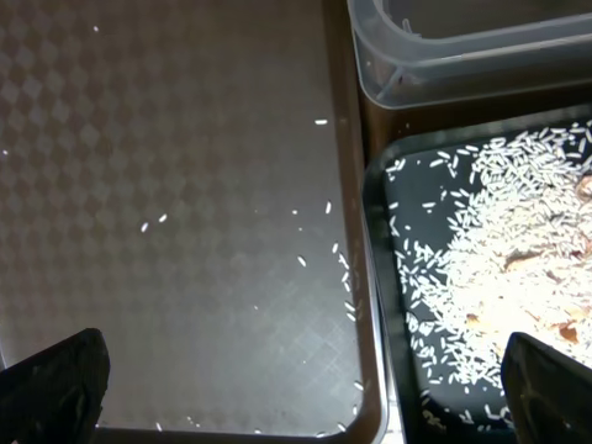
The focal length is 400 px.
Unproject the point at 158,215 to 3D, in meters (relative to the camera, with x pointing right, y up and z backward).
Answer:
(-0.086, 0.004, -0.250)

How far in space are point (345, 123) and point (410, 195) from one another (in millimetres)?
51

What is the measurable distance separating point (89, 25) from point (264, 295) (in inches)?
7.55

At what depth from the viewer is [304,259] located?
235 millimetres

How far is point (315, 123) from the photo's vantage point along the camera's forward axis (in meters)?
0.217

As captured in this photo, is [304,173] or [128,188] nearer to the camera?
[304,173]

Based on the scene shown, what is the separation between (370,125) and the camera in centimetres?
21.2

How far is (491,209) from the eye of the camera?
0.205 m

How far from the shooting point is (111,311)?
0.898ft

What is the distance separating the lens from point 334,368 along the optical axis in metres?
0.244

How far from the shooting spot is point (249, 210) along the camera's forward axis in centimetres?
23.6

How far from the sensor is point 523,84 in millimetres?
191

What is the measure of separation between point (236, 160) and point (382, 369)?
149mm

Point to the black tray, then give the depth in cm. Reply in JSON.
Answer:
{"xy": [396, 308], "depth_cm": 22.5}

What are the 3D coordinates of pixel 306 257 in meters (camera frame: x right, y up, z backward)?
(0.006, -0.020, -0.234)

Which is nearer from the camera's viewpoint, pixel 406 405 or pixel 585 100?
pixel 585 100

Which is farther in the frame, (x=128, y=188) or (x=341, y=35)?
(x=128, y=188)

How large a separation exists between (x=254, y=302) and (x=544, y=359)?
0.185 metres
